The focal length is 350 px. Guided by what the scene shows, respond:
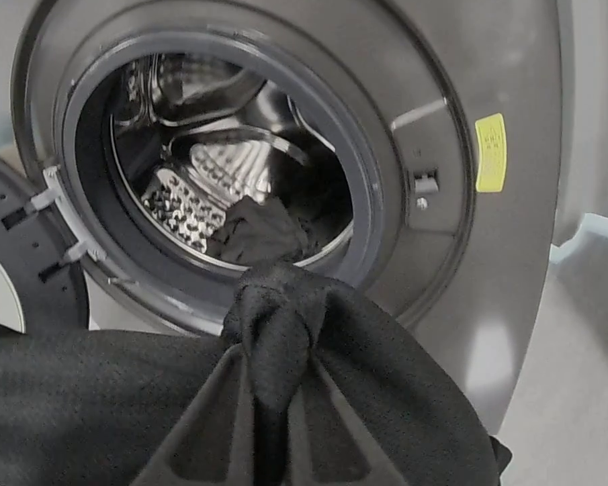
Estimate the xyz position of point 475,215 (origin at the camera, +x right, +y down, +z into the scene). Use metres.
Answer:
(0.132, -0.017, 0.257)

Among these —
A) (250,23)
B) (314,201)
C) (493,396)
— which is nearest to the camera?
(250,23)

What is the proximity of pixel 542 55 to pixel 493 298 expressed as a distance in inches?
8.32

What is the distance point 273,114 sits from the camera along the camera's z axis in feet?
1.78

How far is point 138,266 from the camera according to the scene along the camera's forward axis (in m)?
0.41

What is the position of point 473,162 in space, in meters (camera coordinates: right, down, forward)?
(0.120, -0.052, 0.229)

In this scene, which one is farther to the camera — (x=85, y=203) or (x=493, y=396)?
(x=493, y=396)

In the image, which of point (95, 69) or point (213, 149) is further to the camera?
point (213, 149)

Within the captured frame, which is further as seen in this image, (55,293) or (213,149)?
(213,149)

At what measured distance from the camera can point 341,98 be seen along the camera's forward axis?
0.23 metres

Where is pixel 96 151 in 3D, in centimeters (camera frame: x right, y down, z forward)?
(-23.4, -9.6, 33.9)

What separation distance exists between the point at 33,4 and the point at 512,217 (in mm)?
443

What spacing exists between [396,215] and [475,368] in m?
0.23

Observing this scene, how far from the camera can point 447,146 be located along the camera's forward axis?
9.08 inches

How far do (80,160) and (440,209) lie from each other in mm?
354

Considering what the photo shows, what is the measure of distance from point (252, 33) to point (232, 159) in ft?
1.42

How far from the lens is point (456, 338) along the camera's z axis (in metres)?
0.35

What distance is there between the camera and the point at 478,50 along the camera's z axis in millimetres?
181

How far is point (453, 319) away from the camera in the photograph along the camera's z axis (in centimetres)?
33.3

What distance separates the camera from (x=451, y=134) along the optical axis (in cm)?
22.4

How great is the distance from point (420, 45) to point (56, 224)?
1.379 feet

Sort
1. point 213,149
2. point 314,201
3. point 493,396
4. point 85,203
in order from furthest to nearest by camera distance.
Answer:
point 213,149
point 314,201
point 493,396
point 85,203

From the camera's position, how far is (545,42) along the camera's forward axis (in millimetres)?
169
